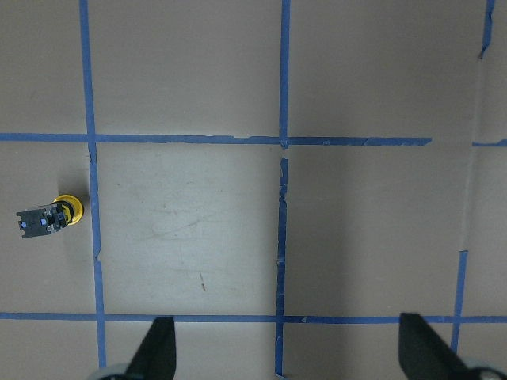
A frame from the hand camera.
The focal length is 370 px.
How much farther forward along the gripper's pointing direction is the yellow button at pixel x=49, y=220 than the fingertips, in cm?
23.8

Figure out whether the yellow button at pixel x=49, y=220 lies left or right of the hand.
left

